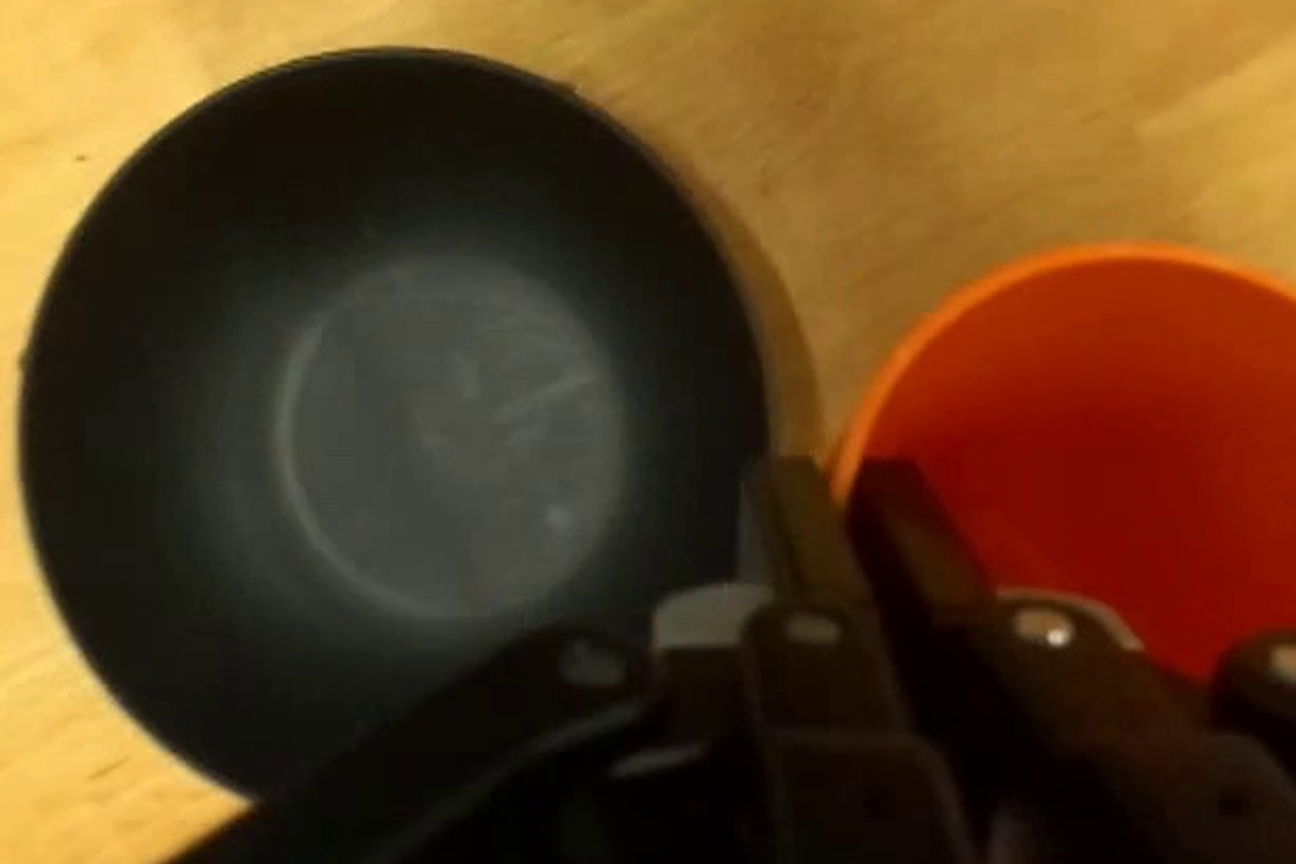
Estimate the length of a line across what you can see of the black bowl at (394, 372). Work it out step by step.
Actual span ≈ 17.0 cm
Opposite edges: (32, 528), (717, 244)
Span in pixels = √((717 − 32)² + (528 − 244)²) = 742 px
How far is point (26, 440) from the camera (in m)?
0.357
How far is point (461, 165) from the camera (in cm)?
37.5
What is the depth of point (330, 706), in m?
0.384
